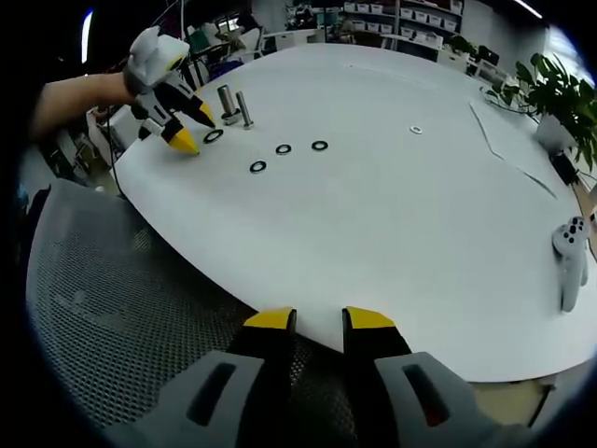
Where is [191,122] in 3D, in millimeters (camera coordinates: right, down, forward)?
(-254, -212, 324)

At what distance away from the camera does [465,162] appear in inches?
7.80

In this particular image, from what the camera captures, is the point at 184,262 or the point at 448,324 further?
the point at 184,262

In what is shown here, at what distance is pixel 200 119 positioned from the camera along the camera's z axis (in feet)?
0.83

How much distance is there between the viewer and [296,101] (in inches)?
11.88

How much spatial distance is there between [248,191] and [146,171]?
0.820ft

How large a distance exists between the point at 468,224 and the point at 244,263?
0.22m

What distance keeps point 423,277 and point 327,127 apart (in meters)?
0.22

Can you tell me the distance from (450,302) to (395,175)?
136 millimetres

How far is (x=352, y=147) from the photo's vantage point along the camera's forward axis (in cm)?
21.8

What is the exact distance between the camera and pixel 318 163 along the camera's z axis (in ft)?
0.68

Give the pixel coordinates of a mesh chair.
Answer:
(121, 317)

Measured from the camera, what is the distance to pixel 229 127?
0.909ft

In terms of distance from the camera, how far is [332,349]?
0.372 ft

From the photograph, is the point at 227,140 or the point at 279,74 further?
the point at 279,74

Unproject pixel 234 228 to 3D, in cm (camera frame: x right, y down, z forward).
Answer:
(-7.0, 0.6, 17.3)

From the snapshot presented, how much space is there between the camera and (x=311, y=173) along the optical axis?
20.0 cm

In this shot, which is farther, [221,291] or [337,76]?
[337,76]
